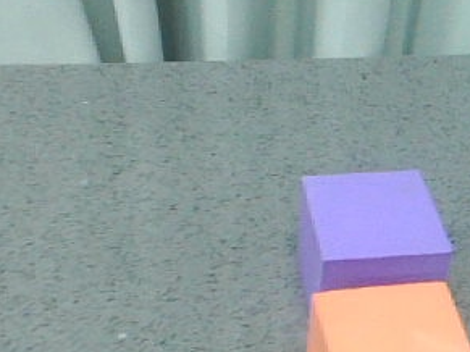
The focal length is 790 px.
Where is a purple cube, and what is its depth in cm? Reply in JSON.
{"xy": [372, 231], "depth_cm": 36.5}
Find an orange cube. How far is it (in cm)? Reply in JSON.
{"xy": [394, 344], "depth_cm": 31.6}
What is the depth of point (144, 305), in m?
0.406
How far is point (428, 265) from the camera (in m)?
0.360
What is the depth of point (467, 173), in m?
0.492
